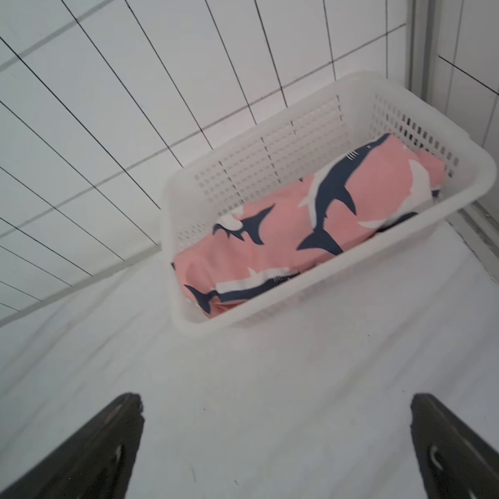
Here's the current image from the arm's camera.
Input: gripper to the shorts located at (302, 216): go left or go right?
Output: right
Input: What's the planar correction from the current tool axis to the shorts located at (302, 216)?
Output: 2.4 cm to the right; 2.6 cm down
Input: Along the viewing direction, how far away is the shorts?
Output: roughly 32.6 cm
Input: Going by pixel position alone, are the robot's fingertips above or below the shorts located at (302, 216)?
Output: below
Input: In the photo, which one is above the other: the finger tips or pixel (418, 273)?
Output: pixel (418, 273)
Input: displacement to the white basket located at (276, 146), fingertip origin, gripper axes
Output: 0.9 cm to the left; 2.5 cm up; 41.0 cm forward
